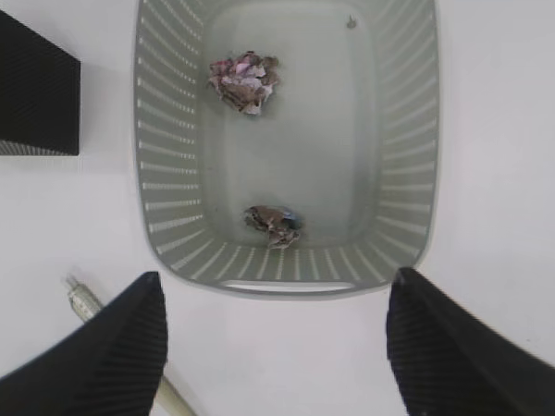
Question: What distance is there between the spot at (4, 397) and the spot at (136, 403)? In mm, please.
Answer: About 35 millimetres.

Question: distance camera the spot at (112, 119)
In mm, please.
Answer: About 328 millimetres.

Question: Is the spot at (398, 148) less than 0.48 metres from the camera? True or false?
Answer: True.

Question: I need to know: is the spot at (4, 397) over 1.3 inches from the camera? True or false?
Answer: True.

